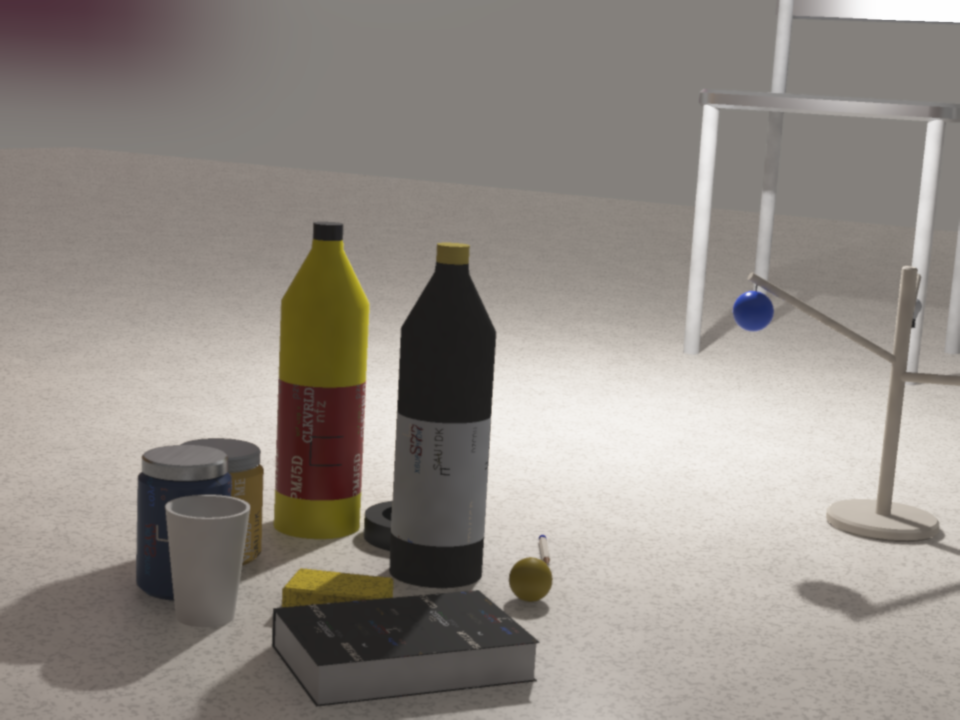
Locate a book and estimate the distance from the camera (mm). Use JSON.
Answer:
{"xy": [402, 646], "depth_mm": 1153}

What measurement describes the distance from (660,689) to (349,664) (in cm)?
24.8

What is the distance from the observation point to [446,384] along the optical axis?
1.349 m

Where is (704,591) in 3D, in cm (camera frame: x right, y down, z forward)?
(21.1, 21.7, 141.8)

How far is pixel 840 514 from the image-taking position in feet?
5.422

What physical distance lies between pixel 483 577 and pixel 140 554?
0.319 metres

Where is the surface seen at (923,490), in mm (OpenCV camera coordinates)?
(537, 158, 1829)

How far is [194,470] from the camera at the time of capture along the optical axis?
1292mm

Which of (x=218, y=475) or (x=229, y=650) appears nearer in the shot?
(x=229, y=650)

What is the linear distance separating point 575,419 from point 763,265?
3.302 feet

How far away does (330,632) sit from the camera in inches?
46.17

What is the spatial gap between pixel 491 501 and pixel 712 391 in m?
0.767

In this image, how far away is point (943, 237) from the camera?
521.4 centimetres

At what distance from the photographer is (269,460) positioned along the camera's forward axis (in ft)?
5.884

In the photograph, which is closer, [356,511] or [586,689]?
[586,689]

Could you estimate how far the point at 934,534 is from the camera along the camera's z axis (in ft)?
5.347

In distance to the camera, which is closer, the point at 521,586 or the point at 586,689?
the point at 586,689

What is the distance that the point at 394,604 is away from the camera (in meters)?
1.242
